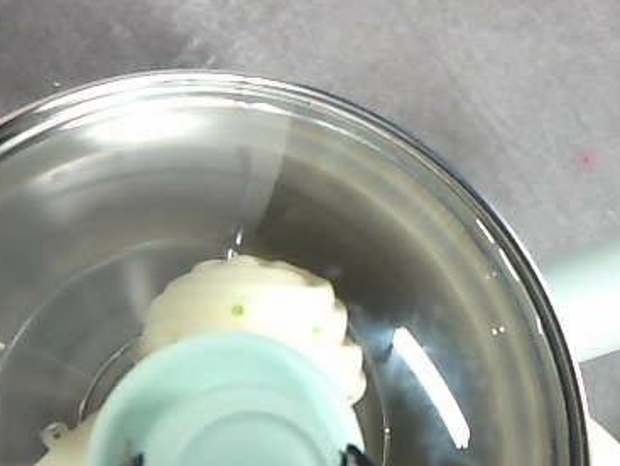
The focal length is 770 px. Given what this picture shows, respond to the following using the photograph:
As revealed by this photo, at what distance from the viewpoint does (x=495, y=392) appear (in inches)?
6.84

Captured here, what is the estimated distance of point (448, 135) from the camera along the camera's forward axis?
335 millimetres

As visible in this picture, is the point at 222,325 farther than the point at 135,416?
Yes

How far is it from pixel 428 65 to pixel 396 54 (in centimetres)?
1.5

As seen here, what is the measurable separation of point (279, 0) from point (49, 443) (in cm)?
21.5

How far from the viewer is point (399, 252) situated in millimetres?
184

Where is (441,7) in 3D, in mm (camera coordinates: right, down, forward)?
(56, -96, 344)

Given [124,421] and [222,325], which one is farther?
[222,325]

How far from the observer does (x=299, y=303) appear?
0.603 feet

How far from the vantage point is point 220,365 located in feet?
0.364

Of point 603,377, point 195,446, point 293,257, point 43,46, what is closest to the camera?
point 195,446

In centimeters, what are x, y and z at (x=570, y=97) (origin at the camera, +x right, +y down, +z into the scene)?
(11.2, -5.8, 35.1)

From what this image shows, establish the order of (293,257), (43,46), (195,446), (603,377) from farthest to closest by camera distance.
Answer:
1. (603,377)
2. (43,46)
3. (293,257)
4. (195,446)

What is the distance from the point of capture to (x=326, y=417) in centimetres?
11.1

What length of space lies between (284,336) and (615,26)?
257 millimetres

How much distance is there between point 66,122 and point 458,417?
0.359ft

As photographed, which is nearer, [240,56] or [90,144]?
[90,144]

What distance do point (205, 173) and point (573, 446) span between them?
100 millimetres

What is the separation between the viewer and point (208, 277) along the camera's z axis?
0.608 ft

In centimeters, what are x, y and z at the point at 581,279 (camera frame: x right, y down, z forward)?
(7.0, 1.2, 20.6)

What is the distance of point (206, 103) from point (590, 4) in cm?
25.1

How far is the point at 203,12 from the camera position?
319mm

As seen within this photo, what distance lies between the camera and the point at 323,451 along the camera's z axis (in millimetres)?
101
